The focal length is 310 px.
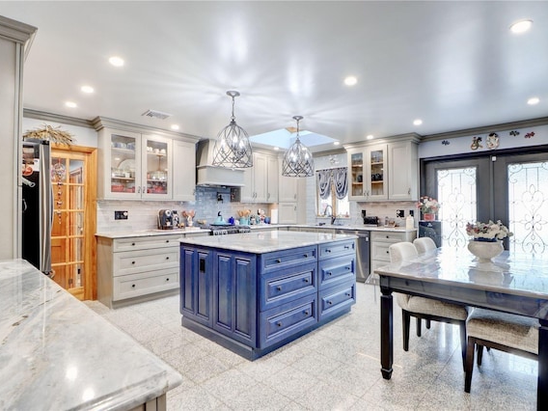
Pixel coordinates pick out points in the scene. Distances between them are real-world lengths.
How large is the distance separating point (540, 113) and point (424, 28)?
2.90 metres

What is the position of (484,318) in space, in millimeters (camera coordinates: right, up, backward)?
(1399, -752, -2006)

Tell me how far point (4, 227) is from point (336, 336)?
8.94 ft

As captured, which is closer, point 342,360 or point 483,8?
point 483,8

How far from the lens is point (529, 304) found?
1.68m

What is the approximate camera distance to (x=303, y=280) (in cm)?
297

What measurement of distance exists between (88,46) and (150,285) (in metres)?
2.91

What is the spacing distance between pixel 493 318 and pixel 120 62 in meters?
3.38

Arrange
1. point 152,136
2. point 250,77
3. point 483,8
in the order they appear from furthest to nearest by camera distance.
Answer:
point 152,136 > point 250,77 > point 483,8

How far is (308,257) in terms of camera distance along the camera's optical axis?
303cm

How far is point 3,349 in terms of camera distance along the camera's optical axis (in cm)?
77

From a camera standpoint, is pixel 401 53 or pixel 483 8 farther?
pixel 401 53

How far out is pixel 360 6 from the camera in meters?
1.86

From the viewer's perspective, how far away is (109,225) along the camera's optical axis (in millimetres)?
4442

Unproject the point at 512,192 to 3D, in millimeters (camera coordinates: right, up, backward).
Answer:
(3408, 185, -4300)

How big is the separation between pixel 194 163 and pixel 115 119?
132 cm

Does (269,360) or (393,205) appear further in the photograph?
(393,205)

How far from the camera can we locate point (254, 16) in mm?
1982

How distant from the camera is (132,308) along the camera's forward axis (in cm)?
398

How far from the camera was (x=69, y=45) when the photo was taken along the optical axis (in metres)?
2.35

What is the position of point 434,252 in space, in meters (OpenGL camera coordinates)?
(1.62, -0.47, -3.08)

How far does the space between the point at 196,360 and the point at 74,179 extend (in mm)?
3135

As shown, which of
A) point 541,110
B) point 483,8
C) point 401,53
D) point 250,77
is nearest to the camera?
point 483,8
